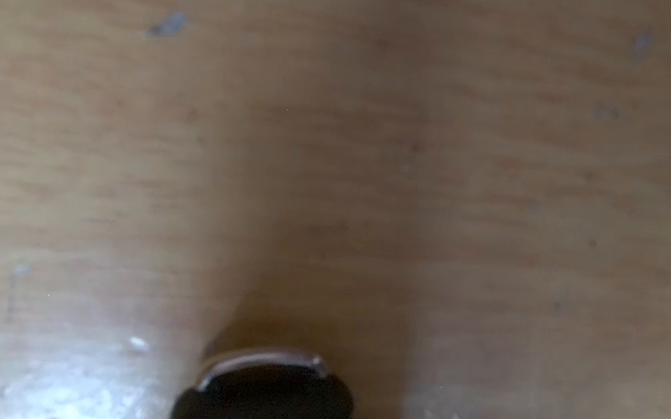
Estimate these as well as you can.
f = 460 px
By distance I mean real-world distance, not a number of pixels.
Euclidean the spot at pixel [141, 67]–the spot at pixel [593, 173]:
7.5 cm
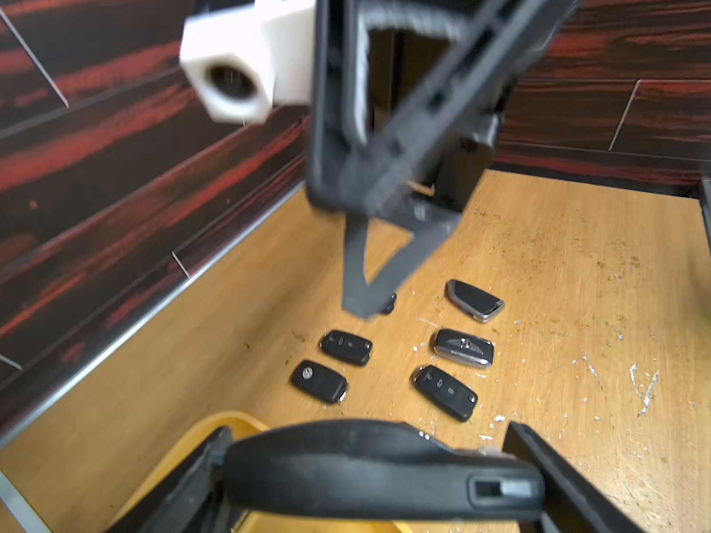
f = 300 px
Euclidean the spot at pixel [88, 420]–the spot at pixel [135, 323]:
14.1 cm
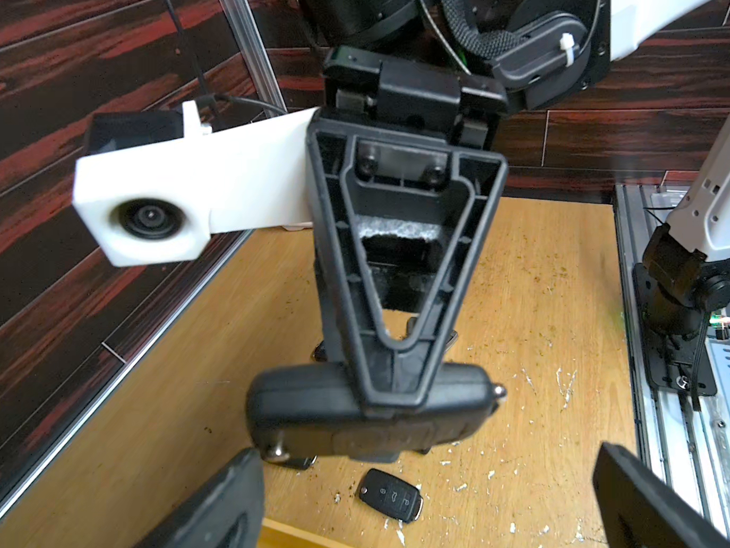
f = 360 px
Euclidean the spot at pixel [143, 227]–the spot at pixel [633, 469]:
15.8 cm
